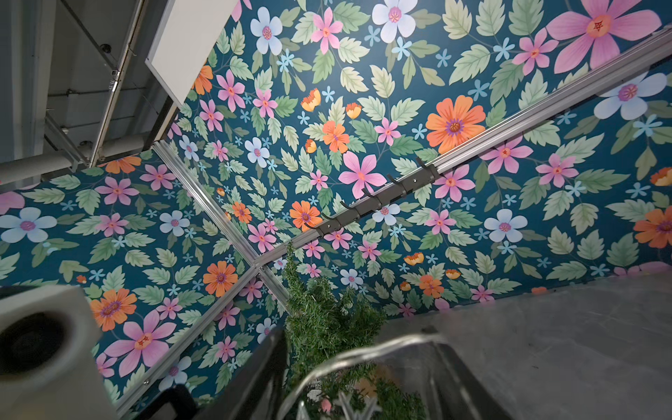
The camera sees pixel 401,45 at a depth of 0.459 m.
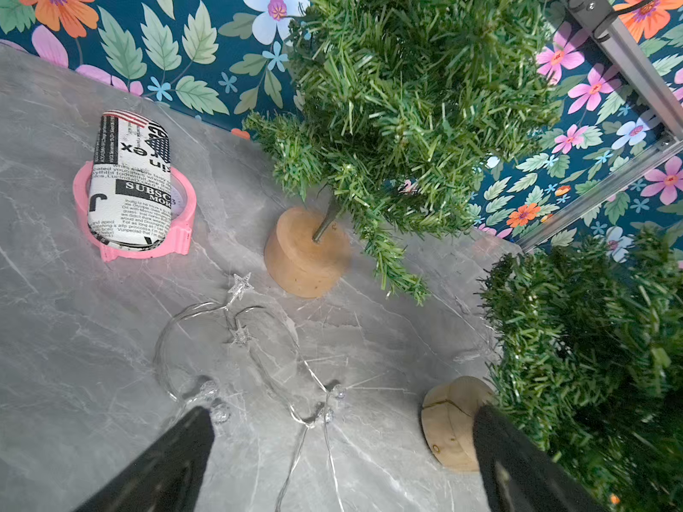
The camera sees pixel 360,164 at a depth of 0.241 m.
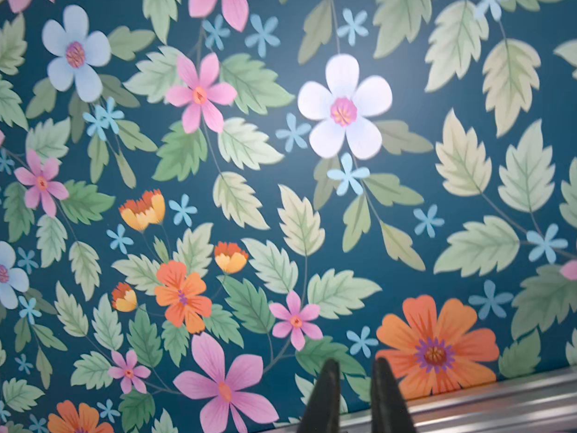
The camera sees pixel 258,272 at a depth of 0.339 m.
